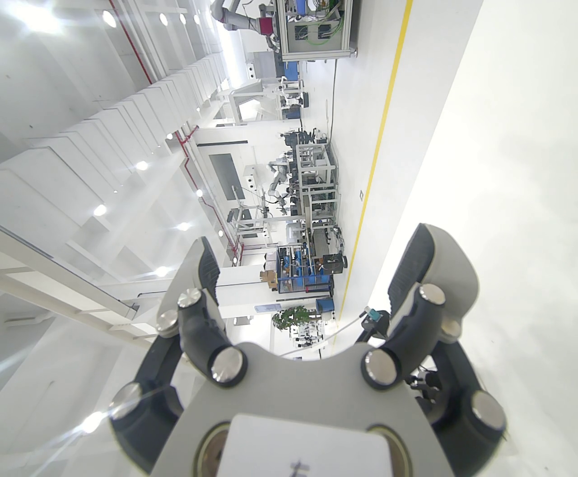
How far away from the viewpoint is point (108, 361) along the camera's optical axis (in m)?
4.563

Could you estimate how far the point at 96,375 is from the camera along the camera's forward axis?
14.183 ft

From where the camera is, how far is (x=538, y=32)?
0.175 m

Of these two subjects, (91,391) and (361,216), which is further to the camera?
(91,391)

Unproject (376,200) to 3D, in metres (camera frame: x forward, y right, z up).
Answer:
(2.271, 0.795, 0.259)

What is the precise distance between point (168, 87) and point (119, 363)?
21.237 feet

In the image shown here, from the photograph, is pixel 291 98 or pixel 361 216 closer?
pixel 361 216

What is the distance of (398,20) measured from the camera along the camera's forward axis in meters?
1.542

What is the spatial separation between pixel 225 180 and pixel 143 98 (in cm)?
348.5

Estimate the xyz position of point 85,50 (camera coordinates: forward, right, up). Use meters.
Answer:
(3.762, -4.178, 3.260)

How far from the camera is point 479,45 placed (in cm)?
23.4

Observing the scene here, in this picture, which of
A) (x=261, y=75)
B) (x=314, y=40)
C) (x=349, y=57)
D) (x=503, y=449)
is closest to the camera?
(x=503, y=449)

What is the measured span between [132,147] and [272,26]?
348.4 cm

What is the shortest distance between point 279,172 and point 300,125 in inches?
133.53

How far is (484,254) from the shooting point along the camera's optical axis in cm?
25.3

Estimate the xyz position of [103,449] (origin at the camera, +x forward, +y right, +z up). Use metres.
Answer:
(3.785, -3.902, -4.344)

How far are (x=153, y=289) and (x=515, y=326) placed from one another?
7.087 metres

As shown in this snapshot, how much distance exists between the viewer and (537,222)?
0.632ft

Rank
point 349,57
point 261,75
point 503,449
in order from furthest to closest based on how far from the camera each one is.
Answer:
point 261,75 > point 349,57 > point 503,449

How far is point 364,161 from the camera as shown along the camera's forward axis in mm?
2533

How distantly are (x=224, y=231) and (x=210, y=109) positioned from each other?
14.168 ft

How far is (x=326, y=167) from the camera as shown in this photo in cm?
403.5
